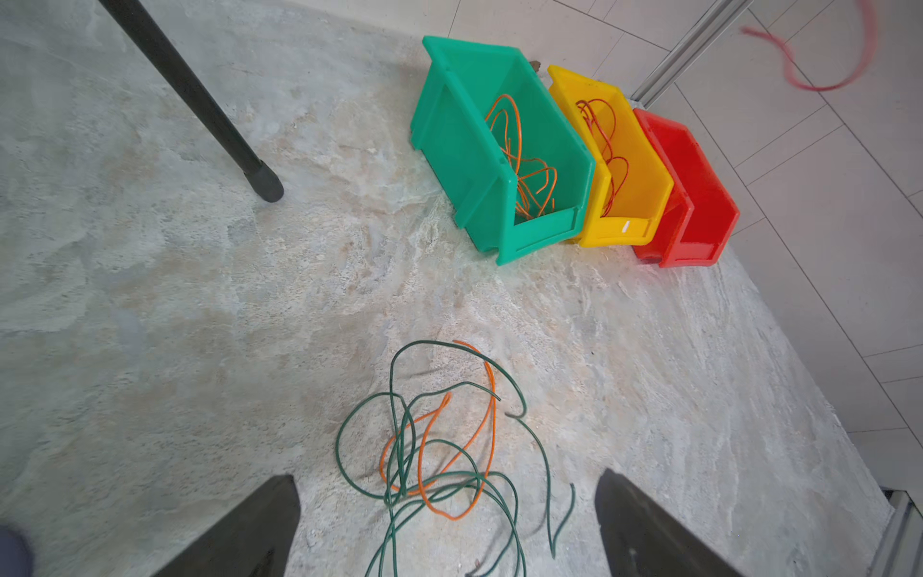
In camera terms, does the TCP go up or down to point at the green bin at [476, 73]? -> In the picture, up.
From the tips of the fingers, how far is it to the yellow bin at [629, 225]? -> Estimated at 0.350 m.
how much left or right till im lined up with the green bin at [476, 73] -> My estimate is 0.026 m right.
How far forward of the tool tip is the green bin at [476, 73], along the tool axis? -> I'd say 0.309 m.
